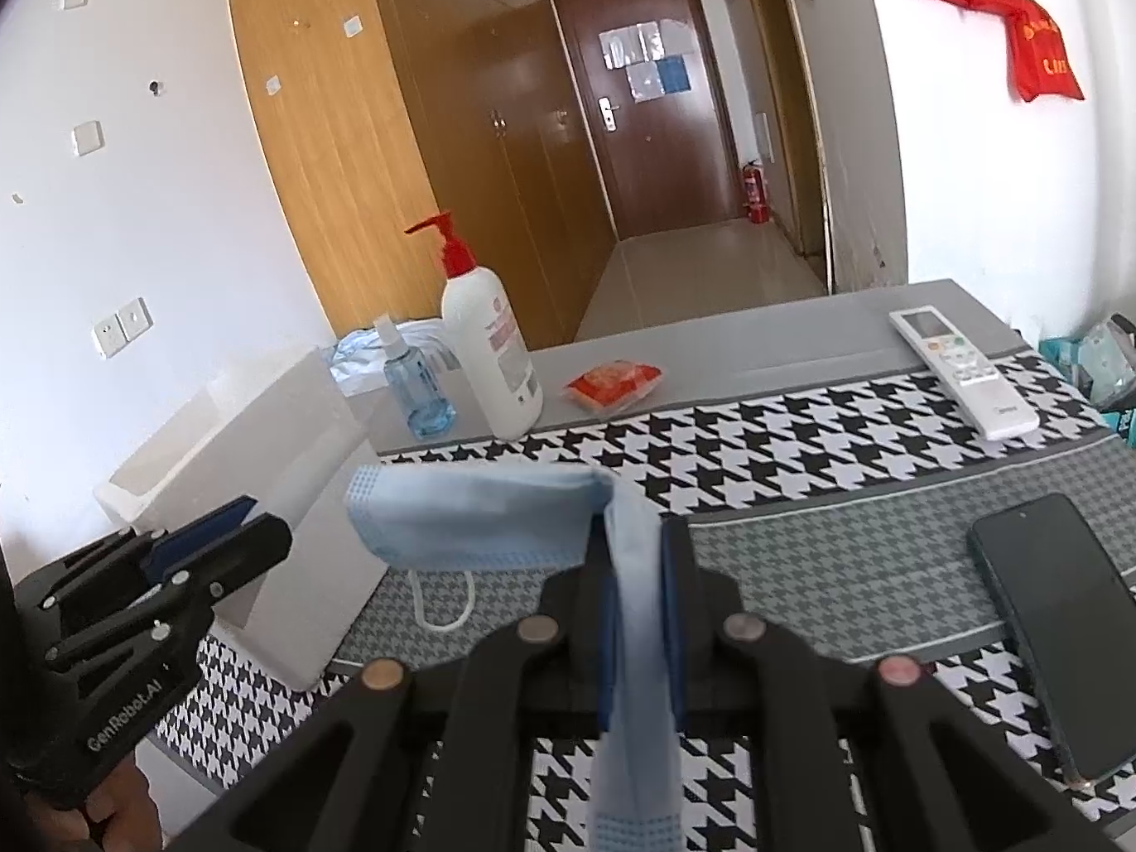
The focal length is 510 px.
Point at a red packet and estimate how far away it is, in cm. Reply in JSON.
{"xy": [613, 384], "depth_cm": 42.3}
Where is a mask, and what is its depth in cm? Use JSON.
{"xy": [471, 515], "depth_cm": 12.2}
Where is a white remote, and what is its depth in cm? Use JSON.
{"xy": [963, 364], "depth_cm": 33.0}
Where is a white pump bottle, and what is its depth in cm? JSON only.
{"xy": [488, 348], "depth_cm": 39.0}
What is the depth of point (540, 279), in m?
2.10
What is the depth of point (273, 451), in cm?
24.4
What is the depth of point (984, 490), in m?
0.26
